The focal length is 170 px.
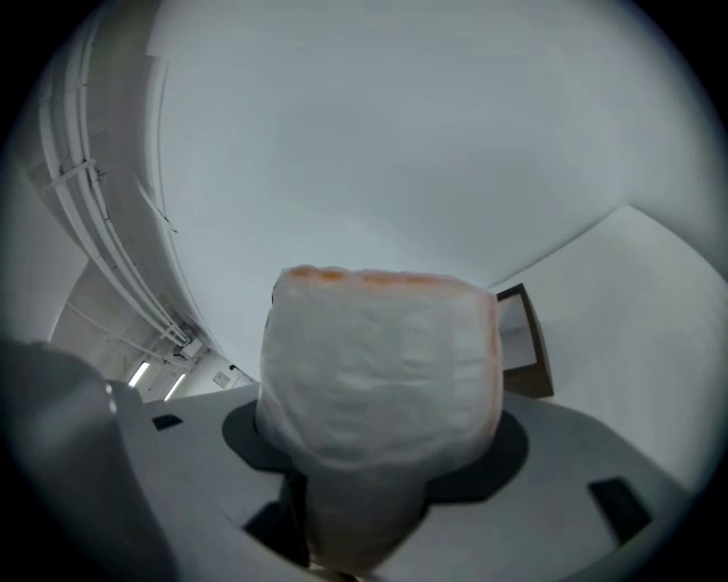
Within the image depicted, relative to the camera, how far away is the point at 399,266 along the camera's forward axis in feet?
1.359

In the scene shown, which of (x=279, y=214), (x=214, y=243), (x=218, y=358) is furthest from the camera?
(x=218, y=358)

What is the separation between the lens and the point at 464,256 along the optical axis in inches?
13.15

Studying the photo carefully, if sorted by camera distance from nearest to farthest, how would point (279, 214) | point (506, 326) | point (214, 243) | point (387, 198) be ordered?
point (506, 326) < point (387, 198) < point (279, 214) < point (214, 243)

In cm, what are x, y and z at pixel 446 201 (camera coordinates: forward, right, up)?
(27.6, 14.6, 16.6)

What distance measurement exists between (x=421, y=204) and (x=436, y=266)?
14.6cm

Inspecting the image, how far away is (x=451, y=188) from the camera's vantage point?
0.845 ft

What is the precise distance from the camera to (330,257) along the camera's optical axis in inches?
18.72

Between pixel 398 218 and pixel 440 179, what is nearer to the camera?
pixel 440 179

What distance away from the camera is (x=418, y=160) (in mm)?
246

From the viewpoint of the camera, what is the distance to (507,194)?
22.2cm

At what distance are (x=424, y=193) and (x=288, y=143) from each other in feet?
1.035

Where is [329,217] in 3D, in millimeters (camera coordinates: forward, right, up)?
(392, -90, 182)

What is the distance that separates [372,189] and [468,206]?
185mm

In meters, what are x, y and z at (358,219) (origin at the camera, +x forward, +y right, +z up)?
(0.370, -0.017, 0.164)

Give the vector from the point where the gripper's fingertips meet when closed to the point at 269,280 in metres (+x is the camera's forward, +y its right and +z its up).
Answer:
(0.549, -0.397, 0.104)

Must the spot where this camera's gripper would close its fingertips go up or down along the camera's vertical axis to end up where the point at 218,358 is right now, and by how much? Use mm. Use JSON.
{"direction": "down", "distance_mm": 1691}

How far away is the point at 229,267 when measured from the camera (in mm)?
706

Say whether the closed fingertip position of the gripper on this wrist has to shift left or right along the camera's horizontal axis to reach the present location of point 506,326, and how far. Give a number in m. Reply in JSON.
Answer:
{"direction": "right", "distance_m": 0.206}

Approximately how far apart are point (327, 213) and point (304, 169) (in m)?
0.113

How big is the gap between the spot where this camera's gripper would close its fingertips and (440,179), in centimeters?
32.1

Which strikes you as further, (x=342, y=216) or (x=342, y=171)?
(x=342, y=216)

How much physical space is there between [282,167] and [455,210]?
1.307ft

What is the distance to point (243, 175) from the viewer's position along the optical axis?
1.234 ft

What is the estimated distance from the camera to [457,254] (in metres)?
0.337

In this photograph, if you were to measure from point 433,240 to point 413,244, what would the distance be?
46mm

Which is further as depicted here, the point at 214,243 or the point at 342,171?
the point at 214,243
